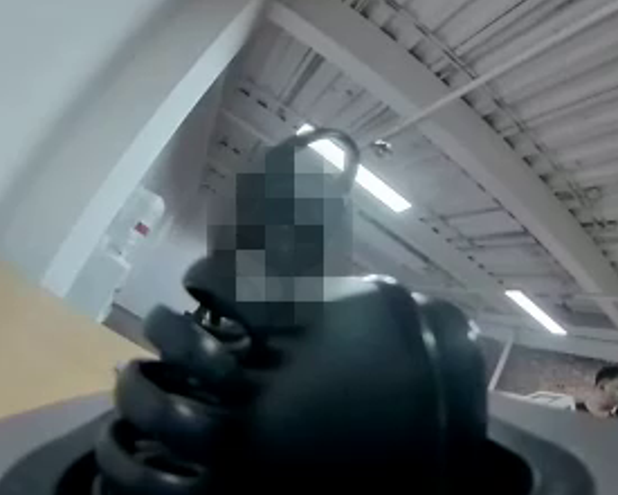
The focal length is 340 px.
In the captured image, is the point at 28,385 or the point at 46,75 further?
the point at 46,75

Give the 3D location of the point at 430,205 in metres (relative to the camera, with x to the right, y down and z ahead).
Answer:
(1.369, -0.457, 3.716)

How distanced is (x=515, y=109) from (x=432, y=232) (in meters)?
2.413

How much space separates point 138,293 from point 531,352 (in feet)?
18.406

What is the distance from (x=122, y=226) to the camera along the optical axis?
1.859 metres

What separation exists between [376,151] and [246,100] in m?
1.907

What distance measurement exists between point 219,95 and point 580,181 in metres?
3.176

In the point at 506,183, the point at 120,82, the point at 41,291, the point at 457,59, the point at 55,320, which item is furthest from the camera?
the point at 506,183

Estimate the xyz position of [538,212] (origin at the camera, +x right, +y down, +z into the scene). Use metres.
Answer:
(1.741, -0.240, 2.330)

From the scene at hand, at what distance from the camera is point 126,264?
1855mm

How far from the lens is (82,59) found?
2.963 feet

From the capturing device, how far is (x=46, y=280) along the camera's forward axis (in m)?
1.150

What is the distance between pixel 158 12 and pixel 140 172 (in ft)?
2.601

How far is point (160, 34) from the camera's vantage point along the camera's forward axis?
1.263 metres

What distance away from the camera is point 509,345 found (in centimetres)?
474.7

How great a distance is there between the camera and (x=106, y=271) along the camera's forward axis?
5.850ft

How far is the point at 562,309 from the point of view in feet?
12.116

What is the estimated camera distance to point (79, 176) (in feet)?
3.802

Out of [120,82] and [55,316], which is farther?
[120,82]

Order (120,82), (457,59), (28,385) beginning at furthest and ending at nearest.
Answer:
(457,59)
(120,82)
(28,385)

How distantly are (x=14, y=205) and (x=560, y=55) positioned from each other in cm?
269.3

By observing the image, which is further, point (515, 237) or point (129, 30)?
point (515, 237)

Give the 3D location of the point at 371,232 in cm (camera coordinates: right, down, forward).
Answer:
(82.7, -18.8, 442.8)
